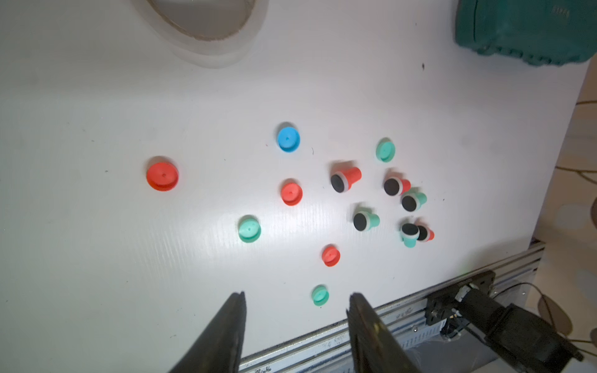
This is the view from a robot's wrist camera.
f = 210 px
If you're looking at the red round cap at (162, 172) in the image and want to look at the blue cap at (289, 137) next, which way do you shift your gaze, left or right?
Right.
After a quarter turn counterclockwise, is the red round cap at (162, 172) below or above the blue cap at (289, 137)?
Below.
